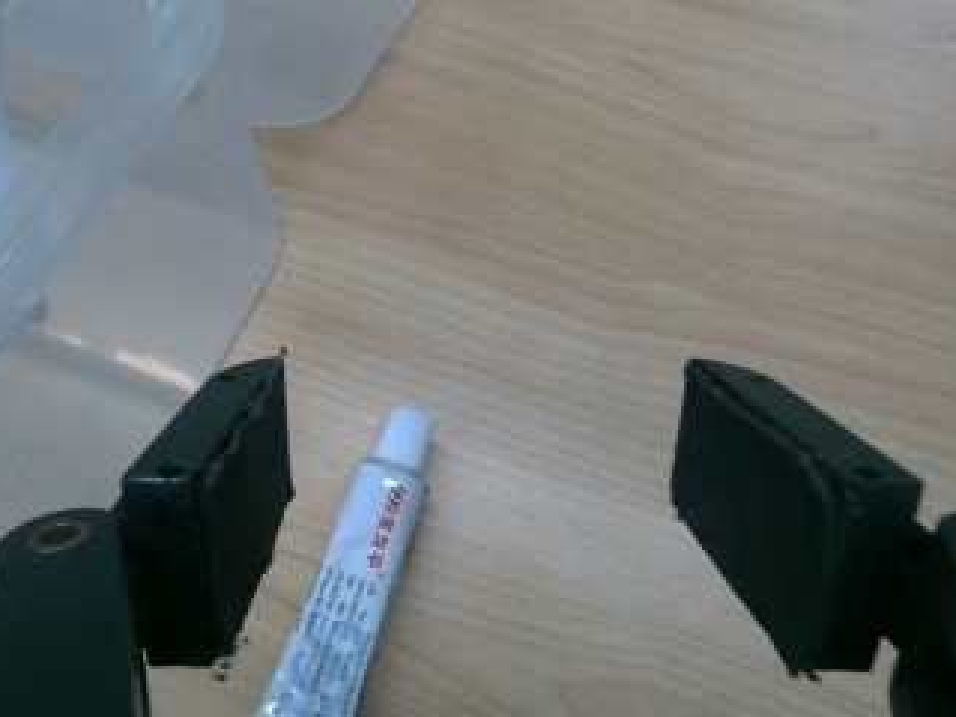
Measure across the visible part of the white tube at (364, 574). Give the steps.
Actual size ≈ 1.9 cm
Edges: (326, 558), (395, 587)
Size in pixels = sqrt((395 - 326)^2 + (587 - 558)^2) = 75 px
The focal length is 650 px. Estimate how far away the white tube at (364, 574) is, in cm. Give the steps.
Distance from the camera = focal length * actual size / size in pixels = 650 * 1.9 / 75 = 16.5 cm
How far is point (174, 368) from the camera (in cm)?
21.0
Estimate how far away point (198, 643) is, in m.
0.072
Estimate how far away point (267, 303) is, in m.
0.220
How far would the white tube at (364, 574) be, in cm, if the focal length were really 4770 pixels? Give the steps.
Distance from the camera = focal length * actual size / size in pixels = 4770 * 1.9 / 75 = 120.8 cm
